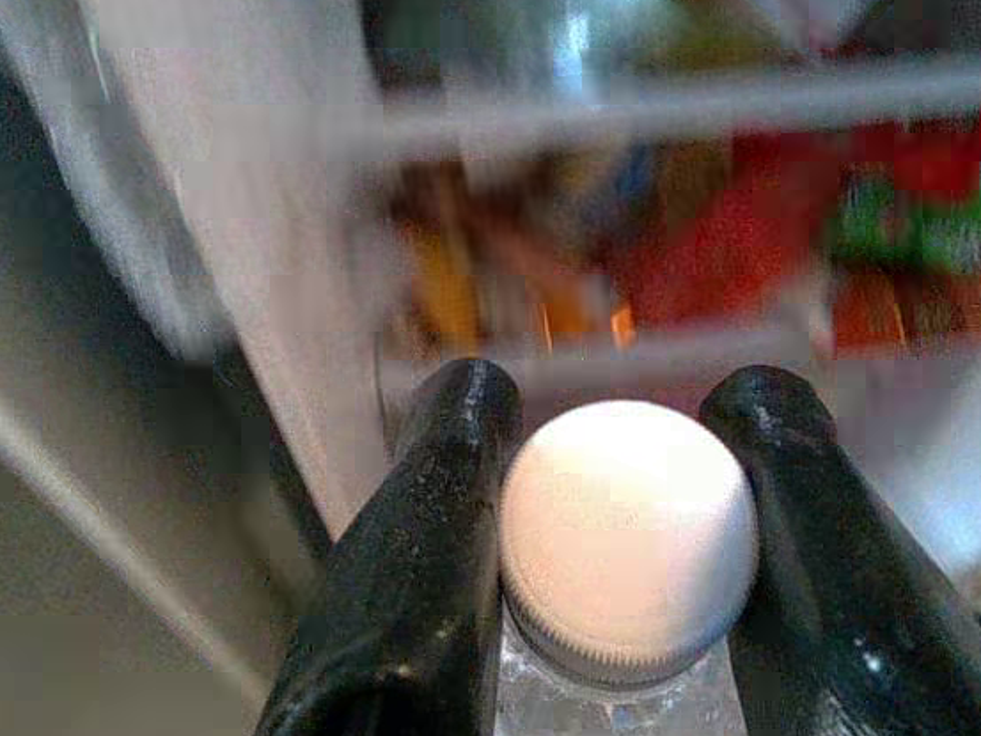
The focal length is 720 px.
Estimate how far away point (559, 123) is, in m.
0.419
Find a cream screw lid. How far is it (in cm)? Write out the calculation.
Location: (627, 511)
Opposite edges: (628, 401), (628, 683)
Span in pixels = 683 - 401 = 282 px
Physical span ≈ 2.9 cm
Distance = focal length × physical span / span in pixels = 720 × 2.9 / 282 = 7.4 cm
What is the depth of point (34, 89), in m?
0.229
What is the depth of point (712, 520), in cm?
7.4
